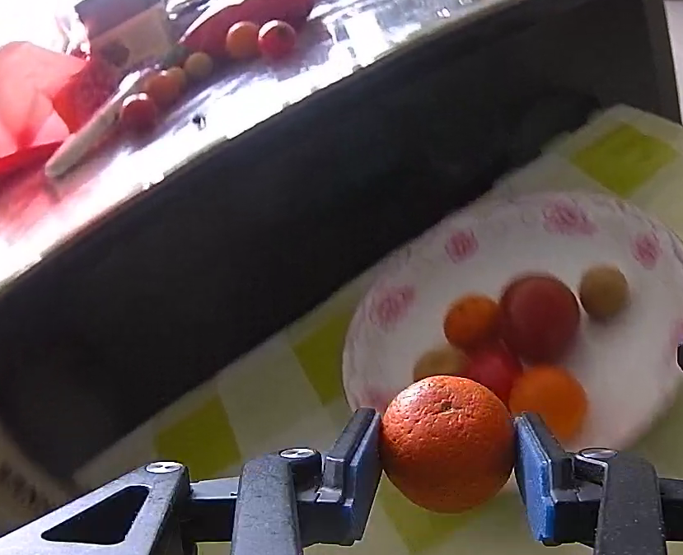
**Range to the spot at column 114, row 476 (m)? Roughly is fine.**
0.37 m.

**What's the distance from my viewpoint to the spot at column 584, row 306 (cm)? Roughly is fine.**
29 cm.

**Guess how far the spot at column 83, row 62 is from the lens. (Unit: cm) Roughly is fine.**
54 cm.

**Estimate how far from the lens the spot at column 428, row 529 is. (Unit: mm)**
257 mm.

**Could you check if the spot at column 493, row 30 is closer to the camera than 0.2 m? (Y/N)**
N.

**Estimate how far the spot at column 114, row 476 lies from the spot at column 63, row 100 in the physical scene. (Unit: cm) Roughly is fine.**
36 cm.

